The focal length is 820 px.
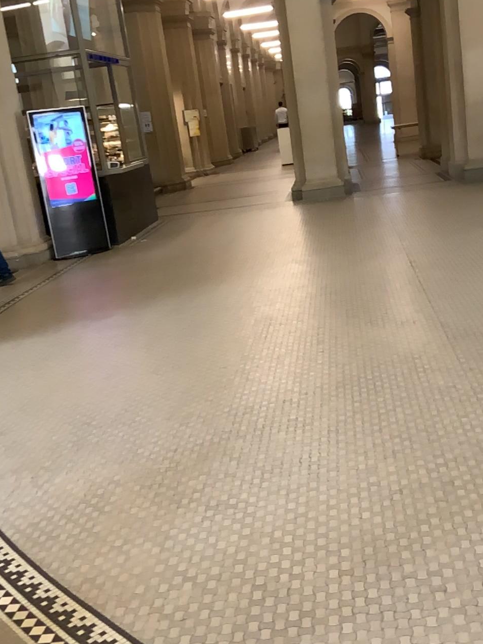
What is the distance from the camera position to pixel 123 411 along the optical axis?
172 inches

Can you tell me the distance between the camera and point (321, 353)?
4.81 metres

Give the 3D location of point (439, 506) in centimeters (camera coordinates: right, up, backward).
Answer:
(71, -66, -290)

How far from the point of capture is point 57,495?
11.4ft

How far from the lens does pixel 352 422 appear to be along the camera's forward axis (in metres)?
3.78

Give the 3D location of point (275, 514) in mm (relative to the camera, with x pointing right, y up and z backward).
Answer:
(128, -715, -3034)

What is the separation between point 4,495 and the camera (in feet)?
11.6

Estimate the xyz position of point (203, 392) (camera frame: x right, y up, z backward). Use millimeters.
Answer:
(-208, -384, -4477)

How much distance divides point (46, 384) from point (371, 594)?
3.00m

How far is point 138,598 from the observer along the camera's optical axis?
8.61 feet

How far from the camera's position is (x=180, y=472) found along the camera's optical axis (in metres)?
3.52

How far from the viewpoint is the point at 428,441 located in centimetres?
345

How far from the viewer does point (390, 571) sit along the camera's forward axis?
8.39ft
